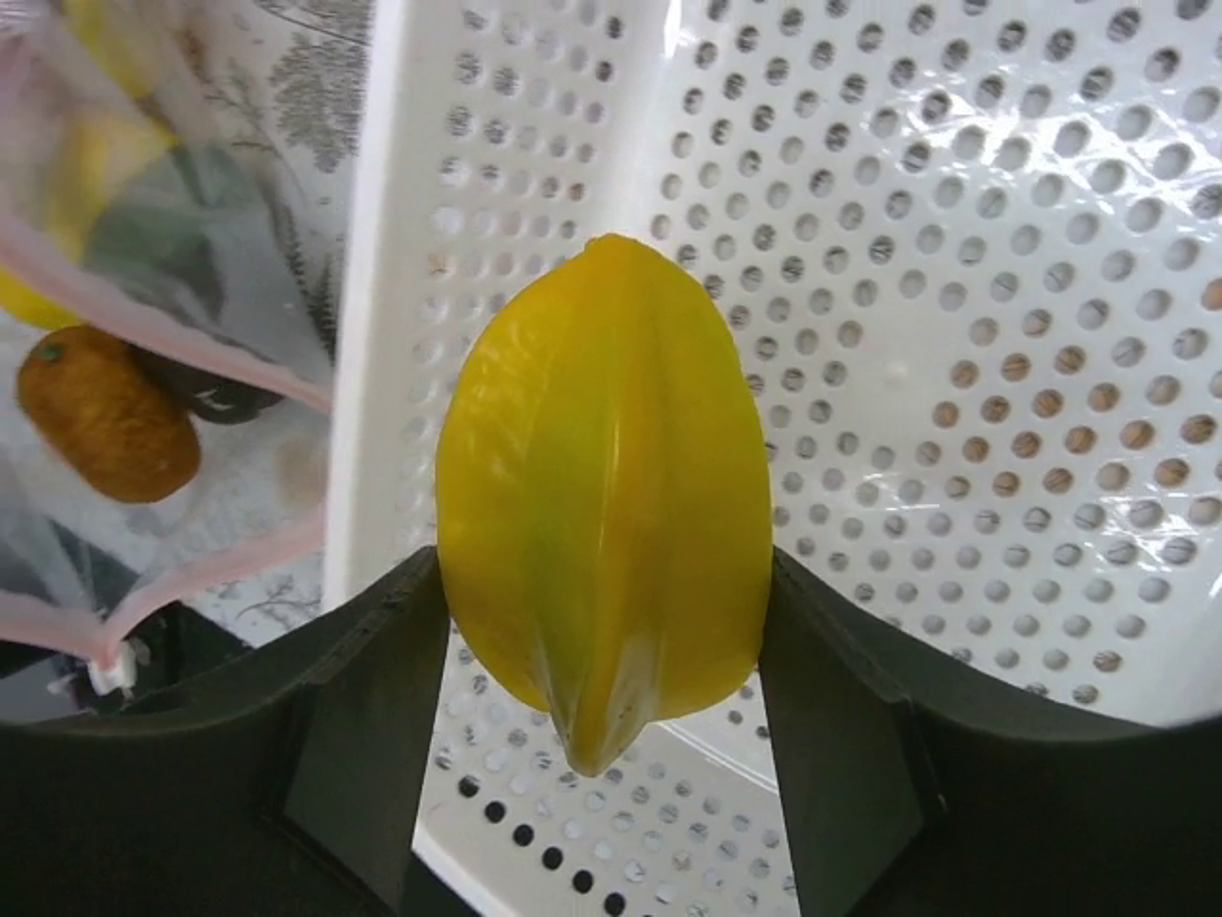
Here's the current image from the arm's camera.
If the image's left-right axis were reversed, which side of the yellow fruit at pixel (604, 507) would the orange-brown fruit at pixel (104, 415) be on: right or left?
Right
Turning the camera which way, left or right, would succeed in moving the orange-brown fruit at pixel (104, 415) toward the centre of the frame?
Left
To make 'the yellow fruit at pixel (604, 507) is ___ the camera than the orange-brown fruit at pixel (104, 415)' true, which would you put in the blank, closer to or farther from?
Closer to
